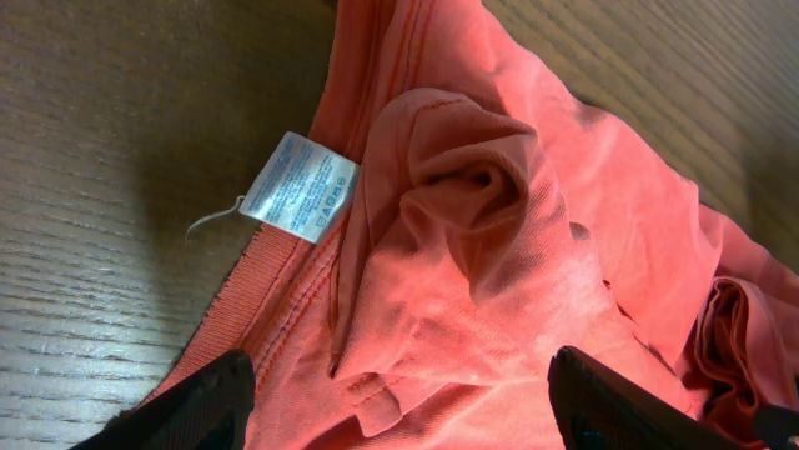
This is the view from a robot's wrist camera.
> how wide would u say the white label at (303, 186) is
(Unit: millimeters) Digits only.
29
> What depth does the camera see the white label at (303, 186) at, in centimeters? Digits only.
13.8
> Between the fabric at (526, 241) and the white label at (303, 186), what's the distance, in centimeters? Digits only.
7.6
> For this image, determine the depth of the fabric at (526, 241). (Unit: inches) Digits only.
5.2
